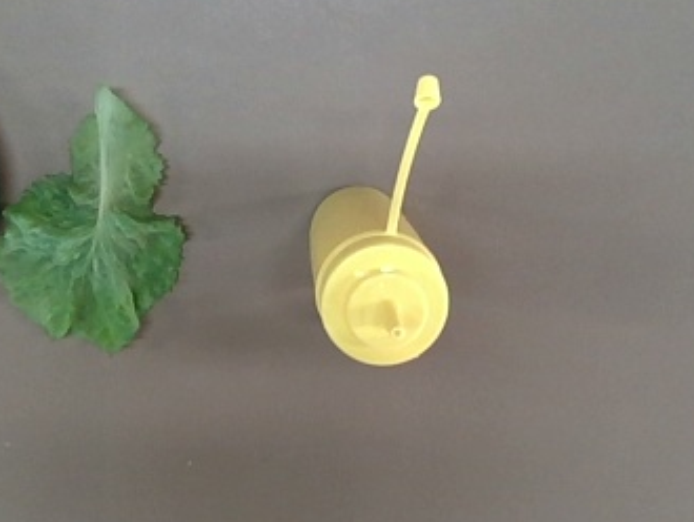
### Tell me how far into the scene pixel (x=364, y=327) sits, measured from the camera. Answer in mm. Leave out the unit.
387

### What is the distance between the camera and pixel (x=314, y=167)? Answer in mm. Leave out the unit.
539

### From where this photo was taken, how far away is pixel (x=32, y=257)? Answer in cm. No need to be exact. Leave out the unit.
52

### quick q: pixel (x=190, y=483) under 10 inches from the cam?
No.

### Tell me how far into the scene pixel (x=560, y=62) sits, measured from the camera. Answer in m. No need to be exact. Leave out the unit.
0.53

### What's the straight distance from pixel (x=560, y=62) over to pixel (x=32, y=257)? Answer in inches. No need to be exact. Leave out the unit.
14

